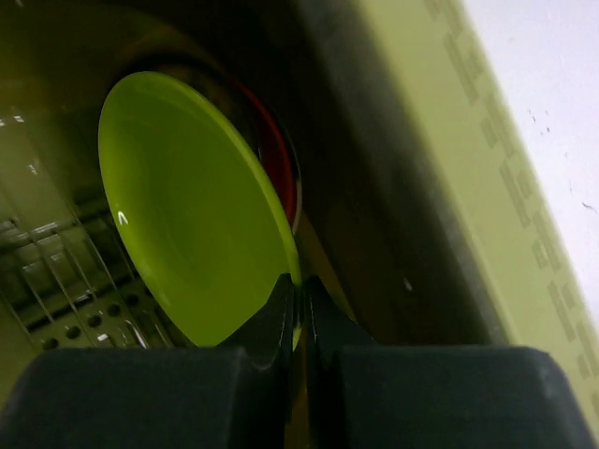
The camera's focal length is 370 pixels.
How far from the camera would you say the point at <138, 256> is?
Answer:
23.0 centimeters.
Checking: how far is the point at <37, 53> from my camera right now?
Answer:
24.4 centimeters.
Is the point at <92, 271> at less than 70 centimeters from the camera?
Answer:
Yes.
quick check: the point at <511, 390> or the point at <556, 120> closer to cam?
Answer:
The point at <511, 390>.
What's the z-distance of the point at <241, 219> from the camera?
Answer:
17.1 centimeters.
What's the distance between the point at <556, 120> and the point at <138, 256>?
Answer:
41.6 centimeters.
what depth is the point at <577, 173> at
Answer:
40.2 centimeters.
